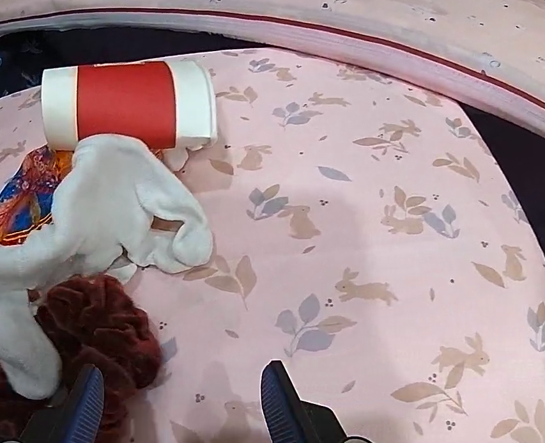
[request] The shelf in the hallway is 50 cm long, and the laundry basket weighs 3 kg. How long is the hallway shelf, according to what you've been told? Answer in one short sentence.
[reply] The hallway shelf is 50 cm long.
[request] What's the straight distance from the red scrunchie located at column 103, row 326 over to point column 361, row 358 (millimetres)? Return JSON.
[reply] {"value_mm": 106}
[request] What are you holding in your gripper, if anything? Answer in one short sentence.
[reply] I'm not holding anything.
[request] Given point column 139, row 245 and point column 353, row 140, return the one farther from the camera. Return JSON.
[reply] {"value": "point column 353, row 140"}
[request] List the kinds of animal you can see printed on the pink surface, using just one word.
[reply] Rabbits
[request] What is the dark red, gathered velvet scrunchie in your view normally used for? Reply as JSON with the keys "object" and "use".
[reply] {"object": "scrunchie", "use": "tying back hair"}
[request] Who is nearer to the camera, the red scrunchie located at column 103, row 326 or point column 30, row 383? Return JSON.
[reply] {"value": "point column 30, row 383"}
